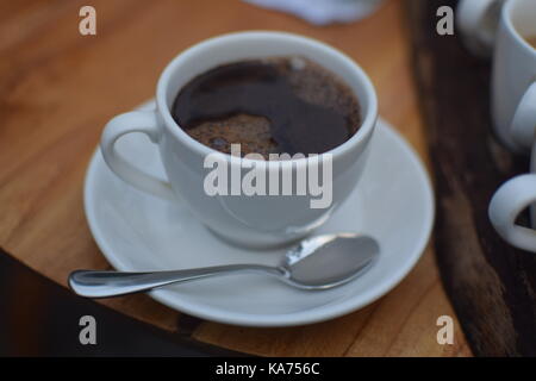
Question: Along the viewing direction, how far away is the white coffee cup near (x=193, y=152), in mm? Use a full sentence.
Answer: The white coffee cup near (x=193, y=152) is at a depth of 384 mm.

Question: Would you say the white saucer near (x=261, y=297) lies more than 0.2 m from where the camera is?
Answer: yep

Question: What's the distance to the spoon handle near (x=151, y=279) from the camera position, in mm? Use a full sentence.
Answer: The depth of the spoon handle near (x=151, y=279) is 381 mm.

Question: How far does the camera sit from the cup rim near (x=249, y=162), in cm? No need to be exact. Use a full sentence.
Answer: The estimated depth of the cup rim near (x=249, y=162) from the camera is 38 cm.

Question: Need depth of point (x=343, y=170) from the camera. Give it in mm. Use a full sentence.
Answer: The camera sees point (x=343, y=170) at a depth of 396 mm.

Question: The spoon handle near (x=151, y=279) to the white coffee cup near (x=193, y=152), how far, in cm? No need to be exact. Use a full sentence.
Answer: The 3D distance between the spoon handle near (x=151, y=279) and the white coffee cup near (x=193, y=152) comes to 5 cm.

